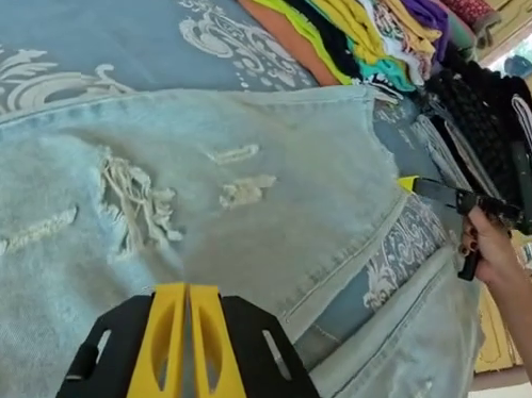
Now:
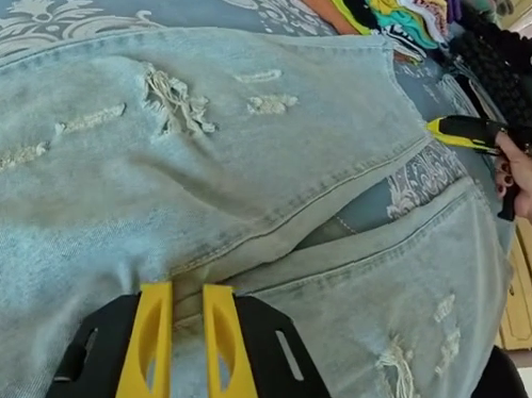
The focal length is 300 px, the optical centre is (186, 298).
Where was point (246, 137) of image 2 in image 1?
[218, 243]
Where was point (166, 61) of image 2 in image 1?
[128, 139]
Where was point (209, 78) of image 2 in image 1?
[177, 160]
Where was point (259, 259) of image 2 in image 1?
out of view
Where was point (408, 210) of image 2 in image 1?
[387, 295]
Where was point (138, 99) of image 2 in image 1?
[92, 200]
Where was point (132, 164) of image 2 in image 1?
[87, 298]
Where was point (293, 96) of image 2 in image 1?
[271, 175]
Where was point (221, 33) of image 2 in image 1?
[192, 98]
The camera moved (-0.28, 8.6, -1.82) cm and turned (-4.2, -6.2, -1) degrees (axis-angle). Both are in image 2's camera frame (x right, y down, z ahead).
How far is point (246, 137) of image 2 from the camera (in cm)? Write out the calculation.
In image 1: (218, 243)
Lens distortion: too large to triangulate
Depth by eye ≈ 24.9 cm
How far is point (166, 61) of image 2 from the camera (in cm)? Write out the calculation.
In image 1: (128, 139)
Lens distortion: too large to triangulate
Depth by eye ≈ 24.9 cm
